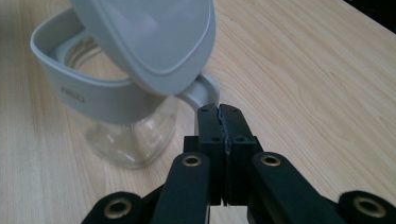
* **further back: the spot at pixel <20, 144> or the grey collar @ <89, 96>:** spot at pixel <20, 144>
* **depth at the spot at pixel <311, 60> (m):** 0.310
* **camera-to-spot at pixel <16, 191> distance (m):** 0.177
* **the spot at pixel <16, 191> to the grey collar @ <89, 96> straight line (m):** 0.119
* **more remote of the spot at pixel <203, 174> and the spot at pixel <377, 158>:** spot at pixel <377, 158>
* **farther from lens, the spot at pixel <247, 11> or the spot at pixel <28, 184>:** spot at pixel <247, 11>
